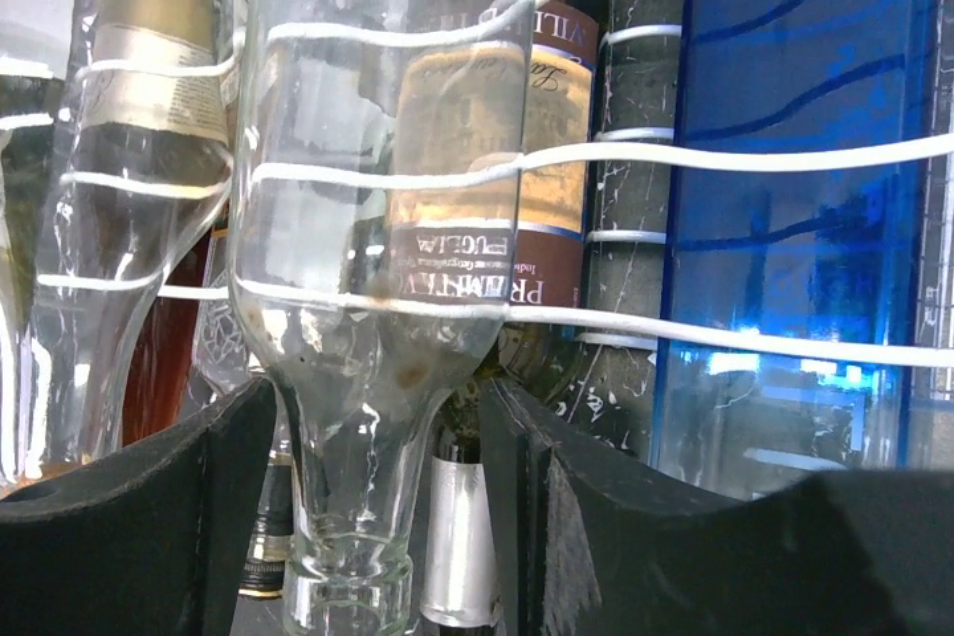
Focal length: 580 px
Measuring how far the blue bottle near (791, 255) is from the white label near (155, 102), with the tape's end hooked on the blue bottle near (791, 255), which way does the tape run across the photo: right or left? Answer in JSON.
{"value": "left"}
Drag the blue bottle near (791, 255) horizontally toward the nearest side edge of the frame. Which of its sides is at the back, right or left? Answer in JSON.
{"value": "left"}
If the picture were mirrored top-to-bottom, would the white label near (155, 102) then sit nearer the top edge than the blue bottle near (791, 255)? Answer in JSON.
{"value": "no"}
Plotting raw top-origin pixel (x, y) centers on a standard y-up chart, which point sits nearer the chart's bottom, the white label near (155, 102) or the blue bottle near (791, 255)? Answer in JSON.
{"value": "the white label"}
